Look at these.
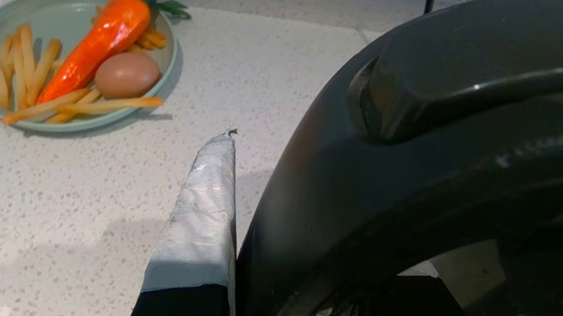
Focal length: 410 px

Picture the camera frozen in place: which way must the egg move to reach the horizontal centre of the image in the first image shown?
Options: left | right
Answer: right
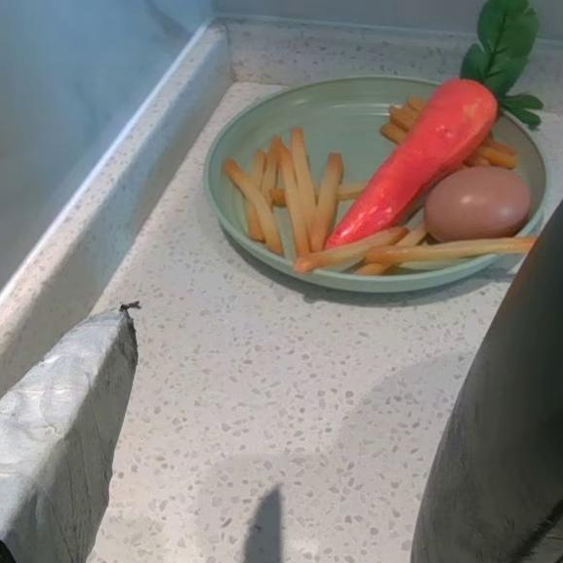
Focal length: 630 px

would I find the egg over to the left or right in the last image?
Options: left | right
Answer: right
